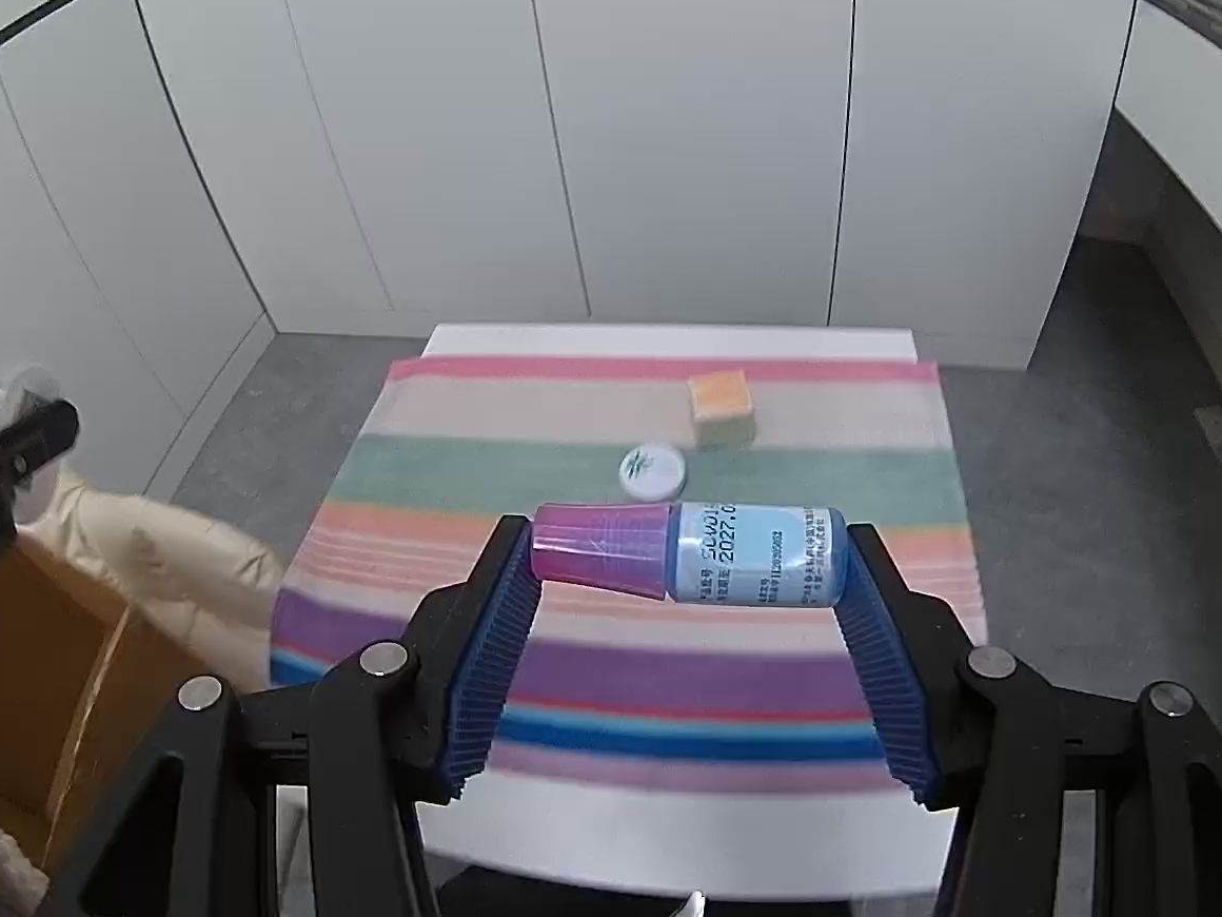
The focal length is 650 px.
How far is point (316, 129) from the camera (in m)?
1.037
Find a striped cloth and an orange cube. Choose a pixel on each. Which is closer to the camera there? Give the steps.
Striped cloth: pixel (634, 630), depth ≈ 46.8 cm
Orange cube: pixel (722, 409), depth ≈ 56.2 cm
Comparison: 46.8 < 56.2
Closer: striped cloth
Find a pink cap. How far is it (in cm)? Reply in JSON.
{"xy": [603, 550], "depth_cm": 11.0}
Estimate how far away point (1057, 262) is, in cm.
103.4
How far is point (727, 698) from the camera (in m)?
0.425
